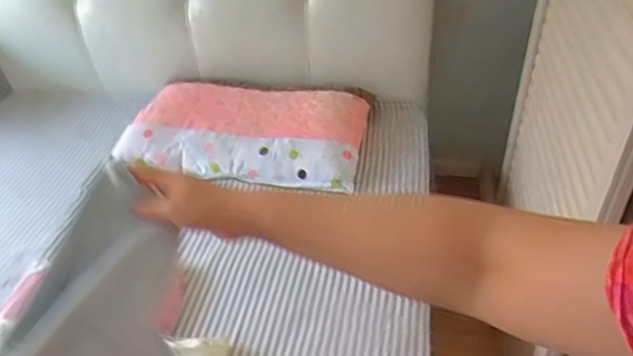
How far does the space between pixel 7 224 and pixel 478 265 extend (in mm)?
1486

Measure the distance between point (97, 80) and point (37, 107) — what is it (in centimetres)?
26.5

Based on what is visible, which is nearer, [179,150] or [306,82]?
[179,150]

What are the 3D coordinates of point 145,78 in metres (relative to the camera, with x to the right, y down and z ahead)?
(-0.569, -0.331, 1.828)

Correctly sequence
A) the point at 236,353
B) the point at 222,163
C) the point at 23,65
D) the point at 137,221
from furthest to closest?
the point at 23,65, the point at 222,163, the point at 236,353, the point at 137,221

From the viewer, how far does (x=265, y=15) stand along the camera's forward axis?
67.96 inches

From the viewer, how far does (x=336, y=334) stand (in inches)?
44.72

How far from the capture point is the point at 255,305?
1.12m

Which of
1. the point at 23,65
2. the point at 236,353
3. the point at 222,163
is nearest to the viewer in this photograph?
the point at 236,353

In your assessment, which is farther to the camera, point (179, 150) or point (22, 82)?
point (22, 82)

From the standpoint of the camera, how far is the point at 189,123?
1.61 meters

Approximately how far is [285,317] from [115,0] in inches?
44.19

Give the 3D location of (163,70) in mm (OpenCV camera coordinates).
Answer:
(-503, -352, 1801)

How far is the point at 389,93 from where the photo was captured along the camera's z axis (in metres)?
1.85

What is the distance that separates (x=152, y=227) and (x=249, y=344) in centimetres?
64.5

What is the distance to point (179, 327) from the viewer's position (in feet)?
3.77

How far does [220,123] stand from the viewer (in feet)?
5.32

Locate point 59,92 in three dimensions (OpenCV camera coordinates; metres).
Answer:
(-0.900, -0.298, 1.919)

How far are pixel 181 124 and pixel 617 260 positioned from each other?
1.44 metres

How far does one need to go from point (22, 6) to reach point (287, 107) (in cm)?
91.1

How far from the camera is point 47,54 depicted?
1836 millimetres

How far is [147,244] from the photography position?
533mm

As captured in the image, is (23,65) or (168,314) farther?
(23,65)
